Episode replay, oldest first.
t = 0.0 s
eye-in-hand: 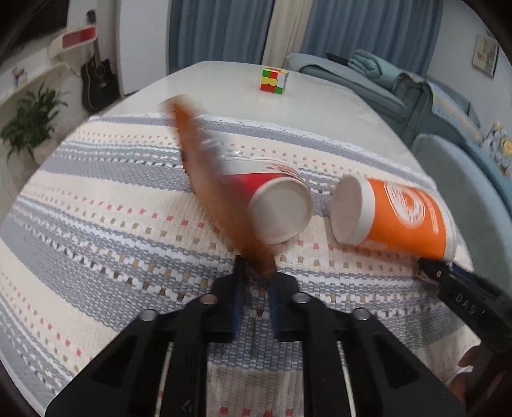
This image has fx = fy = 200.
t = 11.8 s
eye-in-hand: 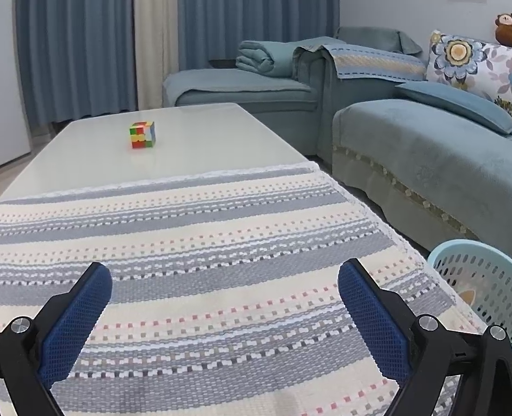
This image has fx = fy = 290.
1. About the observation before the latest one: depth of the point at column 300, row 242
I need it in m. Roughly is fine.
0.15
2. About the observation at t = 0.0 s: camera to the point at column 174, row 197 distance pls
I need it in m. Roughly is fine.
0.16
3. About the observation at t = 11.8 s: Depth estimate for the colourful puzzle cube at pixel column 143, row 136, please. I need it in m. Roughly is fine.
0.65
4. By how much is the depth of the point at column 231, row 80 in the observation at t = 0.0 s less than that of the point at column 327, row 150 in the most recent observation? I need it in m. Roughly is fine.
0.98
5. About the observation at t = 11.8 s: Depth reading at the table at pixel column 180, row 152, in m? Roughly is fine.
0.64
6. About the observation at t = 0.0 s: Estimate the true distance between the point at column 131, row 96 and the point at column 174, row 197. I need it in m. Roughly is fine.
0.38
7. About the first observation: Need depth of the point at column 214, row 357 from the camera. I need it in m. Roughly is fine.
0.09
